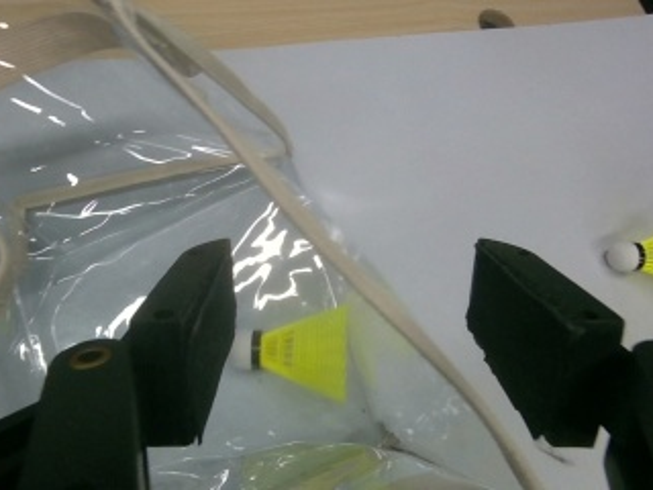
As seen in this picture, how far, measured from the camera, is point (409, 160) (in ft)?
1.30

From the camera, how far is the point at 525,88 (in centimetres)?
46.2

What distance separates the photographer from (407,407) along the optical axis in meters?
0.33

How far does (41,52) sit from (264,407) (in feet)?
0.85

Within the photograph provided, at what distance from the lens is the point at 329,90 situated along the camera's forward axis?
15.41 inches

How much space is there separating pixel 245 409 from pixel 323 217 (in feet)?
0.51

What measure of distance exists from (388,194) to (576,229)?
192mm

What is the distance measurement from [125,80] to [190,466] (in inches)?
11.26

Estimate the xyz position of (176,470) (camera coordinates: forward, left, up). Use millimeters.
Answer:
(279, 96, -145)

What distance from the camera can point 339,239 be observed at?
35.5cm

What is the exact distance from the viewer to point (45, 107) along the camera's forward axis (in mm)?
314

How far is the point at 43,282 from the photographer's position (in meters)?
0.28

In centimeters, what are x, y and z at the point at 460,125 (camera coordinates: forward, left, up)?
(42.3, -12.6, 11.3)

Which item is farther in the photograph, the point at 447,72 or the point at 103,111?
the point at 447,72

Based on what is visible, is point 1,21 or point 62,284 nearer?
point 62,284

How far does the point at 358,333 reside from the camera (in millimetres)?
336

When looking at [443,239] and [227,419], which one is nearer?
[227,419]
